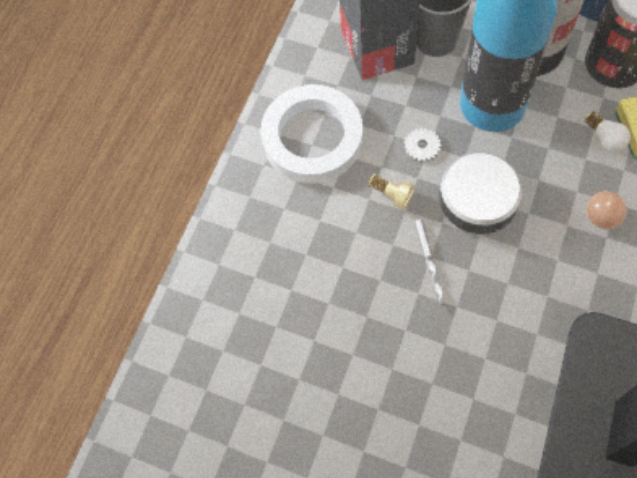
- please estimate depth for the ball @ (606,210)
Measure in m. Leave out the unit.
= 0.888
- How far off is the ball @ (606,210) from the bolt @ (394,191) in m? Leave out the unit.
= 0.220
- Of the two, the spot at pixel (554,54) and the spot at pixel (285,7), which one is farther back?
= spot at pixel (285,7)
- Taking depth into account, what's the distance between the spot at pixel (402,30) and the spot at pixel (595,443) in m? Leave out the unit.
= 0.464
